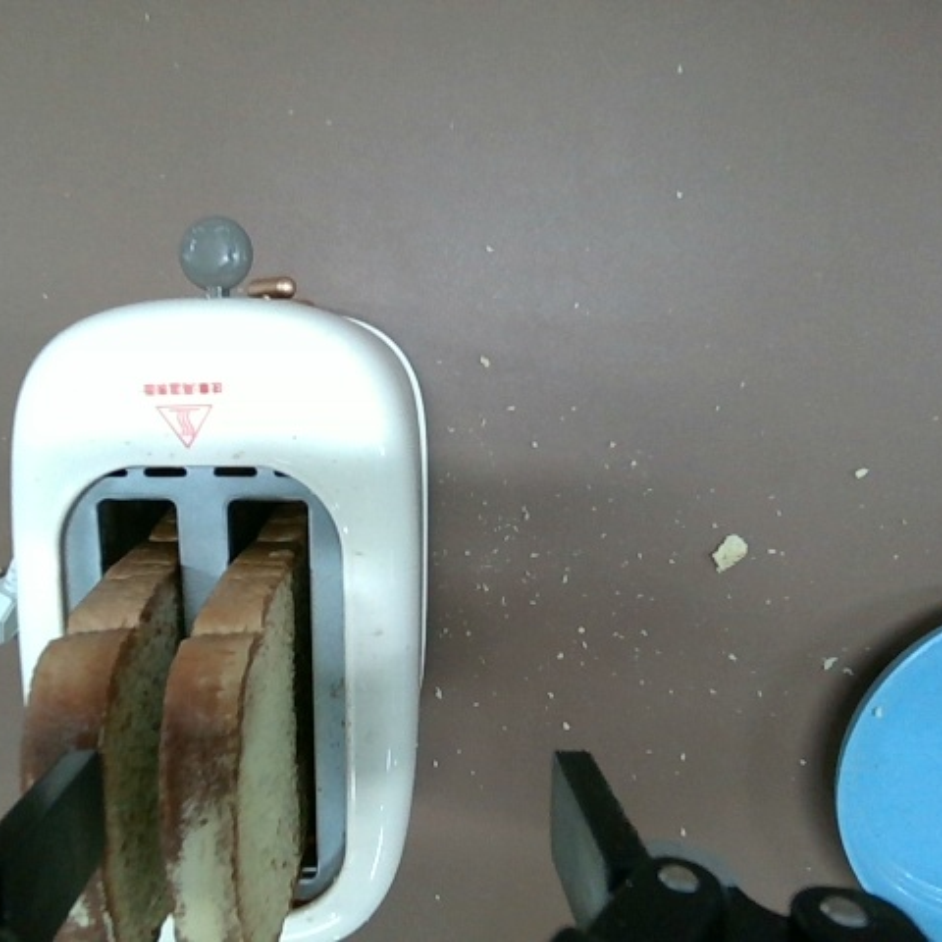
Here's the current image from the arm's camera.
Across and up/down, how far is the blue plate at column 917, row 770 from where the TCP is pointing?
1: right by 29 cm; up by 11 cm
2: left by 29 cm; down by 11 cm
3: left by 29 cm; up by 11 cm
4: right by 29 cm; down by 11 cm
4: right by 29 cm; down by 11 cm
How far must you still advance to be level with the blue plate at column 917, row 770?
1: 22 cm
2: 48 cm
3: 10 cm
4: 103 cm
1: 22 cm
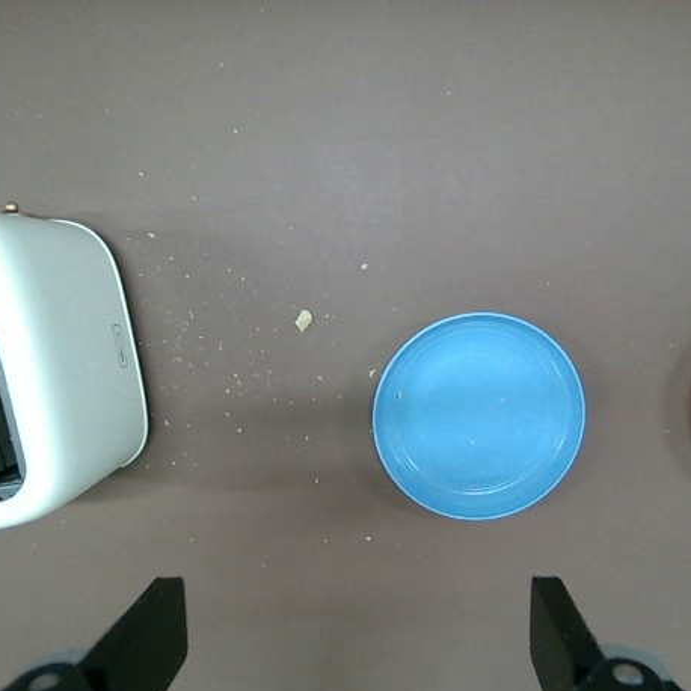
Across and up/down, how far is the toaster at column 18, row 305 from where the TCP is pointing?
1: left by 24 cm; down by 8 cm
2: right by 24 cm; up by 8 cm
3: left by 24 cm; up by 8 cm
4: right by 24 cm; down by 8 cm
3: left by 24 cm; up by 8 cm
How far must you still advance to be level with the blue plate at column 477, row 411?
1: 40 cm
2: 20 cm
1: 40 cm
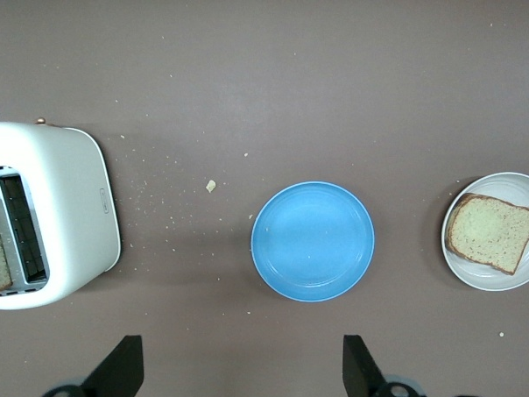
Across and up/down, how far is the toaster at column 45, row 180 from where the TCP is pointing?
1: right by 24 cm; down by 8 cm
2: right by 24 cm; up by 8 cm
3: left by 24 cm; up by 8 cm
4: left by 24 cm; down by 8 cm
3: left by 24 cm; up by 8 cm
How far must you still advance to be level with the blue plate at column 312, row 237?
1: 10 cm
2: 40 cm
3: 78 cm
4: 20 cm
2: 40 cm
